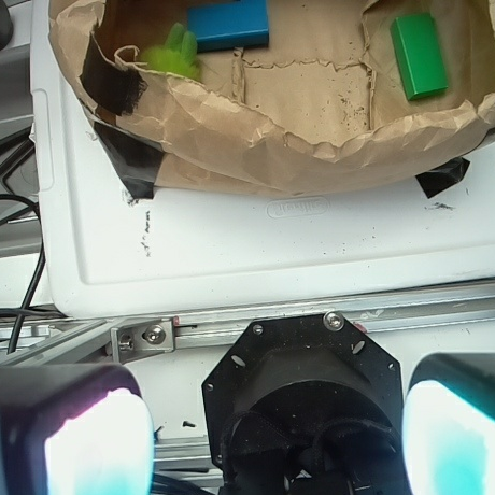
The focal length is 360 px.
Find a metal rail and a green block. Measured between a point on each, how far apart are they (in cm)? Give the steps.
Metal rail: pixel (369, 319), depth ~ 28.8 cm
Green block: pixel (420, 56), depth ~ 26.8 cm
Offset across the image ~ 21.1 cm
Depth offset = 28.8 - 26.8 = 2.0 cm
Total distance = sqrt(offset across the image**2 + depth offset**2) = sqrt(21.1**2 + 2.0**2) = 21.2 cm
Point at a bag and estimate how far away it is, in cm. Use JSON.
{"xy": [294, 152], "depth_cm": 16.5}
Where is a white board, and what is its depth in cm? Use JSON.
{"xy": [294, 243], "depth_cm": 29.1}
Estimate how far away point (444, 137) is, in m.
0.173
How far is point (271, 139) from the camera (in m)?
0.160
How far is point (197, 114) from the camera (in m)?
0.162
